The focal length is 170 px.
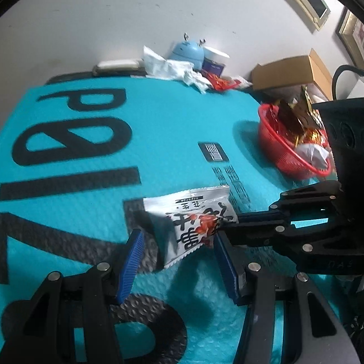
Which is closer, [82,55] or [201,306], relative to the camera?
[201,306]

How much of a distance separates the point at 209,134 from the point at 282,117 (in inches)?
5.23

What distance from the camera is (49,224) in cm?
11.6

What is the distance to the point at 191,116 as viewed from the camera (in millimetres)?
277

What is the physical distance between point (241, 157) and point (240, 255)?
191mm

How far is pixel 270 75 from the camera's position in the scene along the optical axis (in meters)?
0.41

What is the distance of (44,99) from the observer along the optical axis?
20.7cm

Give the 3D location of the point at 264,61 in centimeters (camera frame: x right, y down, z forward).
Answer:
(29.5, -42.7, 44.4)

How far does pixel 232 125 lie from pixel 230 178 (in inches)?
5.46

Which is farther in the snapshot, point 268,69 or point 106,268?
point 268,69

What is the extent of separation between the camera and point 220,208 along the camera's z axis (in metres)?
0.14

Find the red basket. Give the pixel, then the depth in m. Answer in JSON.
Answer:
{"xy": [287, 159], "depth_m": 0.228}

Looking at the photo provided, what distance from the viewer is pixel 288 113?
228 millimetres

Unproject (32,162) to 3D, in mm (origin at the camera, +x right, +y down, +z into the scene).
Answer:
(-171, -25, 142)

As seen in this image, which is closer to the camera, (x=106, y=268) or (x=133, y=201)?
(x=106, y=268)

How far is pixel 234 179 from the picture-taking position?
215 mm

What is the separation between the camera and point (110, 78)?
0.30 m

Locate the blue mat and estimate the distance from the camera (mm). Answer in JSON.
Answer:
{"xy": [166, 121], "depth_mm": 249}

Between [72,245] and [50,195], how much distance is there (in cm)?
5.6
